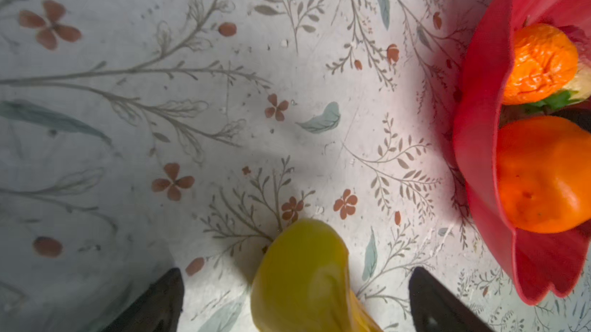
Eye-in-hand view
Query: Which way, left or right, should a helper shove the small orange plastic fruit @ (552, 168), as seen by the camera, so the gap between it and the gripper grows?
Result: Right.
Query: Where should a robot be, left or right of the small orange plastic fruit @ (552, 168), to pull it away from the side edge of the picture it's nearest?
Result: Left.
